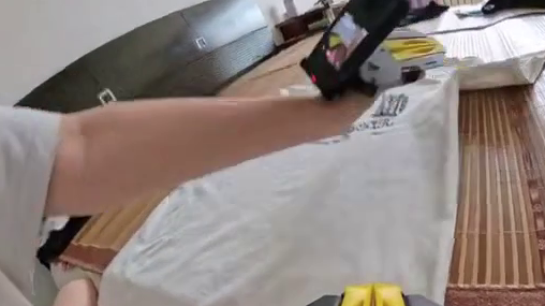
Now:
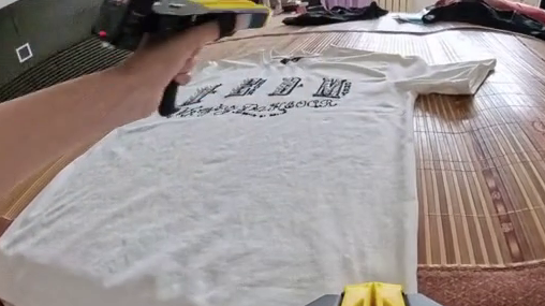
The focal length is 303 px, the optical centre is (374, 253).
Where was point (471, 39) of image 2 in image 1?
[531, 25]
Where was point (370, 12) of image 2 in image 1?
[431, 11]
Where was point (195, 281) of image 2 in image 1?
[267, 303]
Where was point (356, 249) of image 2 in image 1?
[395, 272]
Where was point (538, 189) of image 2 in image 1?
out of view
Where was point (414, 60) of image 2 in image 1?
[471, 61]
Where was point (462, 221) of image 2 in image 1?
[499, 239]
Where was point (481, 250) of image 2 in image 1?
[512, 270]
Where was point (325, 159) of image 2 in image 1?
[378, 184]
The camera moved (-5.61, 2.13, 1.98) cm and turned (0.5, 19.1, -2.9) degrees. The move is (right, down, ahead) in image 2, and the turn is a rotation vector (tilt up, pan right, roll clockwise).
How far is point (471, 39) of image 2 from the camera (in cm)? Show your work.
Same point in image 1: (531, 25)
Lens distortion: too large to triangulate
Depth by eye ≈ 80.9 cm
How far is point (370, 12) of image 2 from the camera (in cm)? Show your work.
Same point in image 1: (431, 11)
Lens distortion: too large to triangulate
Depth by eye ≈ 128.6 cm
